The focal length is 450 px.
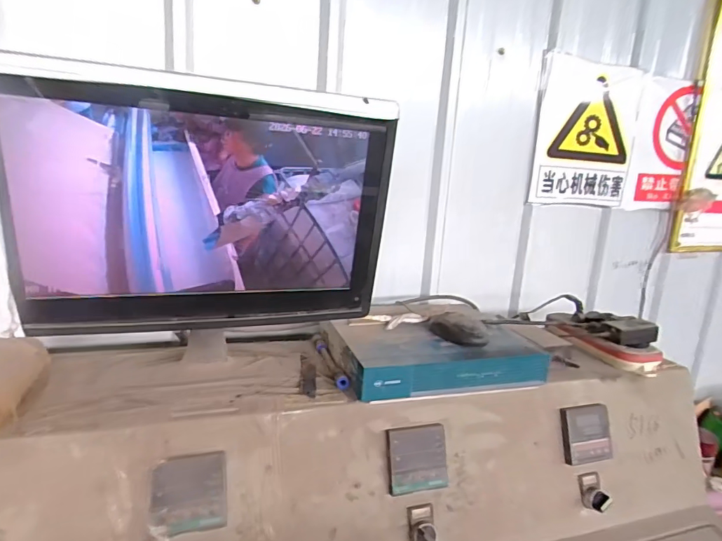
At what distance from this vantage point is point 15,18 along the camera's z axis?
0.57 metres

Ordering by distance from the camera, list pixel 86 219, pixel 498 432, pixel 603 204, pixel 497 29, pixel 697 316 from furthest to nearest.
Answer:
pixel 697 316, pixel 603 204, pixel 497 29, pixel 498 432, pixel 86 219

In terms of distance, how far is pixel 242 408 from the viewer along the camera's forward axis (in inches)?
18.90

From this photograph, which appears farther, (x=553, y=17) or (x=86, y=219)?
(x=553, y=17)

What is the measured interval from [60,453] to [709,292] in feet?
4.62

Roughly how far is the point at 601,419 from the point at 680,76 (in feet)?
2.65

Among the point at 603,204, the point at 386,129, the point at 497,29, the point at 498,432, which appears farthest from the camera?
the point at 603,204

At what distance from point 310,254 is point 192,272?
0.13 metres

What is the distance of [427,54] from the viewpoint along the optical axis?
0.78 m

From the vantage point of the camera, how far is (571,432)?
1.958ft

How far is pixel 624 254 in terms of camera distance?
3.791 ft

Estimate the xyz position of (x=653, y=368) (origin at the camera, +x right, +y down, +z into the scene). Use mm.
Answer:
(428, 143, 658)

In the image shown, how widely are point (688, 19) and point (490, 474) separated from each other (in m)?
1.05

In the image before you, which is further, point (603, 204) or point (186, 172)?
point (603, 204)

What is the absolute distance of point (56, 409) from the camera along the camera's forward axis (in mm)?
467

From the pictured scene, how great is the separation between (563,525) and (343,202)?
1.614ft

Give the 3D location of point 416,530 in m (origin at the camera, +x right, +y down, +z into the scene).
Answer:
(0.063, 0.297, 0.513)

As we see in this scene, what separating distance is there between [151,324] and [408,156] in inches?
20.86

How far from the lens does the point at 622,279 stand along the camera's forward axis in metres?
1.17

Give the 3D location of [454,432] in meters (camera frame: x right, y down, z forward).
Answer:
(0.115, 0.199, 0.553)

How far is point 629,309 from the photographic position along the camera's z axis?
1.14m

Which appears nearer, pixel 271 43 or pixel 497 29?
pixel 271 43

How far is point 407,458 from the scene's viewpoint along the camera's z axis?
0.52m
